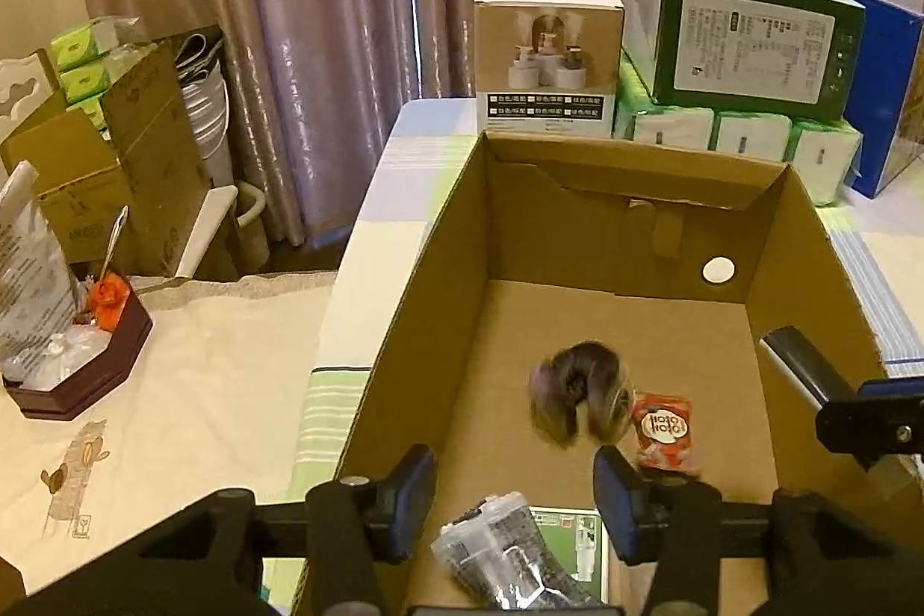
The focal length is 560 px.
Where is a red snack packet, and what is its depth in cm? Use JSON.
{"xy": [662, 419], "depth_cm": 32.8}
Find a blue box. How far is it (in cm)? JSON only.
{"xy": [906, 51], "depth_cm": 42.5}
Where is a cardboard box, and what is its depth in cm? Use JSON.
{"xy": [545, 38], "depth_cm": 45.2}
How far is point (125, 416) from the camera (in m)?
0.66
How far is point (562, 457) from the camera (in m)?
0.33
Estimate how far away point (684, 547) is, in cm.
7.7
